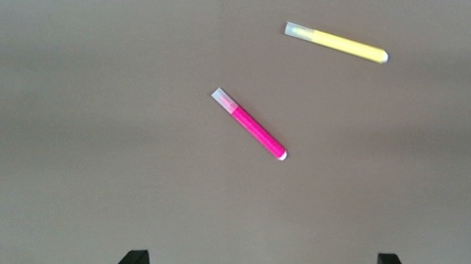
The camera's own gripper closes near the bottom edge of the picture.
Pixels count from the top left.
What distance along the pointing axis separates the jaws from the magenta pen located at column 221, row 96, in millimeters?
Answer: 359 millimeters
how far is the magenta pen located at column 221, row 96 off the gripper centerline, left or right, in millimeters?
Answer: Left by 81 millimeters
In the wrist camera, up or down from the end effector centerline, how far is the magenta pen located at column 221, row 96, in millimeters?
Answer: Up by 53 millimeters
